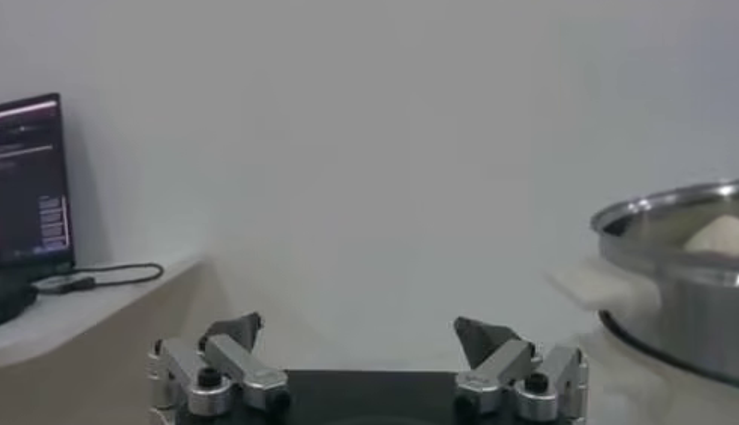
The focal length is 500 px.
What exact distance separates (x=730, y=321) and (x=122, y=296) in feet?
1.653

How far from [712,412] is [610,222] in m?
0.167

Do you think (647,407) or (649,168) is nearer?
(647,407)

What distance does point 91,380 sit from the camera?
2.494 ft

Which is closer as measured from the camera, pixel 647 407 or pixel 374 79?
pixel 647 407

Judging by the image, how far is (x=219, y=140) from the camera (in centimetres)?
69.1

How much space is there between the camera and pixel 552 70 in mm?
636

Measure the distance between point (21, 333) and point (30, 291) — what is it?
4.80 inches

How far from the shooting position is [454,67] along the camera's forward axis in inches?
25.49

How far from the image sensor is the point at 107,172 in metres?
0.714

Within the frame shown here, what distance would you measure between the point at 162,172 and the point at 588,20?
23.92 inches

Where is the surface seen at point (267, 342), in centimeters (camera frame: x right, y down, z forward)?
(-15.0, 19.0, 72.0)

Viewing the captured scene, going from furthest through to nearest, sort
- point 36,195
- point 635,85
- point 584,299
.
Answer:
point 36,195, point 635,85, point 584,299

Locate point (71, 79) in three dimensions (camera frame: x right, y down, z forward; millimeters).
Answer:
(-443, -198, 704)

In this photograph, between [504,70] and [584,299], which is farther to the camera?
[504,70]

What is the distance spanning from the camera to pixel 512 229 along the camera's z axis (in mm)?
664

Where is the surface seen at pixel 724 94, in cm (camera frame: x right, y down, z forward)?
(42.8, -14.3, 61.7)

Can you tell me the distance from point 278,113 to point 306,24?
0.125 metres

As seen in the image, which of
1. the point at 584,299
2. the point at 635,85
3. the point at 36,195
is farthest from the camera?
the point at 36,195

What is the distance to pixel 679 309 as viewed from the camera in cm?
30.3

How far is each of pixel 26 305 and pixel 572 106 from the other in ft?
2.190

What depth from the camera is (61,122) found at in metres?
0.687

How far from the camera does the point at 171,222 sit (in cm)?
71.2
